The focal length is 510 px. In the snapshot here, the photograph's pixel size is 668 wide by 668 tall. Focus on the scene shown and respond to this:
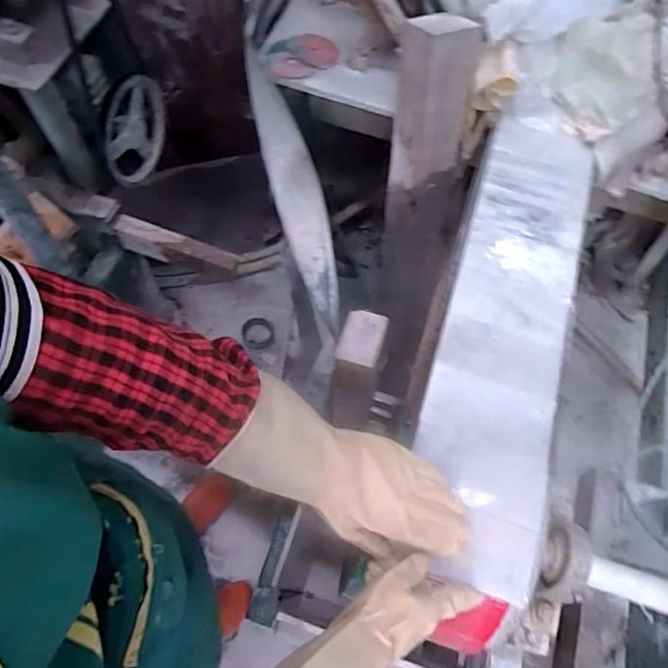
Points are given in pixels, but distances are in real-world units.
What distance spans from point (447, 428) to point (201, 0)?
113.8 centimetres

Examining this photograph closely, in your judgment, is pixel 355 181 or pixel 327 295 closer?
pixel 327 295

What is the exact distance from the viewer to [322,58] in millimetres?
934

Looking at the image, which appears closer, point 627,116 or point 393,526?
point 393,526

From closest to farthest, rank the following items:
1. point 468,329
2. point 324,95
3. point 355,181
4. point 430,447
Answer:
point 430,447 < point 468,329 < point 324,95 < point 355,181

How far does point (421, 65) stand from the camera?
2.363 feet

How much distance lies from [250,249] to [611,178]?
3.268 ft

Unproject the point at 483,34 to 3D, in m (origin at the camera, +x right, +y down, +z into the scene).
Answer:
(0.206, -0.413, 0.706)

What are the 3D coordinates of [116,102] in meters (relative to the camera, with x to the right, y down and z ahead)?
(-0.393, -0.417, 0.926)

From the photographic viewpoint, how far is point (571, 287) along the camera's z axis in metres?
0.658

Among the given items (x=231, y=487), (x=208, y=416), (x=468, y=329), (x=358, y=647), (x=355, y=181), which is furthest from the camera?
(x=355, y=181)

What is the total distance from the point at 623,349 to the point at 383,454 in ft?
4.126

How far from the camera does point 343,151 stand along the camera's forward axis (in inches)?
68.07

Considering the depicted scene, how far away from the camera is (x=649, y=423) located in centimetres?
124.3

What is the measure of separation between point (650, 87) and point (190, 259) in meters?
0.822

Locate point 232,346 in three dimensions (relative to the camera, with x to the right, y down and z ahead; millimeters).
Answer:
(-82, 11, 413)

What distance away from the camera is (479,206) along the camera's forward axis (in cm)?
70.9

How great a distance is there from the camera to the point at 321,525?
1212 millimetres

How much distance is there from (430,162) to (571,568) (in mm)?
618

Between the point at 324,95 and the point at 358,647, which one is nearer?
the point at 358,647

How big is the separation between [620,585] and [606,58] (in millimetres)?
742

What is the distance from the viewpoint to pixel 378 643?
1.345 ft

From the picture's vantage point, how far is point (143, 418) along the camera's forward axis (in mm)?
326
